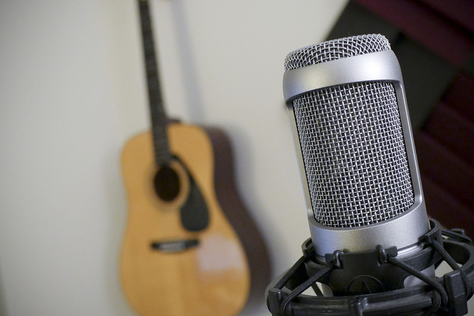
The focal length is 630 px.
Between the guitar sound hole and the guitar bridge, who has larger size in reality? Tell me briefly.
That's the guitar bridge.

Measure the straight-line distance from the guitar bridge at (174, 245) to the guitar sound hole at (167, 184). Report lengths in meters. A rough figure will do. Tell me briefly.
Straight line: 0.2 meters.

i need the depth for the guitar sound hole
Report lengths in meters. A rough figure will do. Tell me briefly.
The depth is 1.9 meters.

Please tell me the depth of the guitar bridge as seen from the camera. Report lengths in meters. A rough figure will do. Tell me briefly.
Roughly 1.8 meters.

